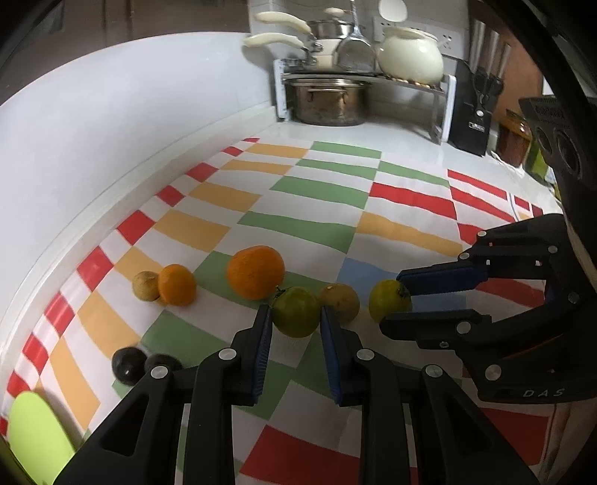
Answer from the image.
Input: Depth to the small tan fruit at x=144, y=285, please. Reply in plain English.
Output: Relative to the camera, the small tan fruit at x=144, y=285 sits at a depth of 6.0 in.
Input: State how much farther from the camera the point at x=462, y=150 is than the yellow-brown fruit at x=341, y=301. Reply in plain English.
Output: The distance from the camera to the point at x=462, y=150 exceeds that to the yellow-brown fruit at x=341, y=301 by 10.0 in.
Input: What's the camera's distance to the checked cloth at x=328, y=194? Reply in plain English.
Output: The z-distance from the camera to the checked cloth at x=328, y=194 is 10.0 in.
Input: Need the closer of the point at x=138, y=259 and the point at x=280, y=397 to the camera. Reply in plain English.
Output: Between the point at x=138, y=259 and the point at x=280, y=397, the one more in the foreground is the point at x=280, y=397.
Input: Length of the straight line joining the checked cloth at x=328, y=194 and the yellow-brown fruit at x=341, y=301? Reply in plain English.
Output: The distance of the checked cloth at x=328, y=194 from the yellow-brown fruit at x=341, y=301 is about 6.1 in.
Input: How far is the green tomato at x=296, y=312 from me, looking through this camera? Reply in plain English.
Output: The distance from the camera to the green tomato at x=296, y=312 is 4.7 in.
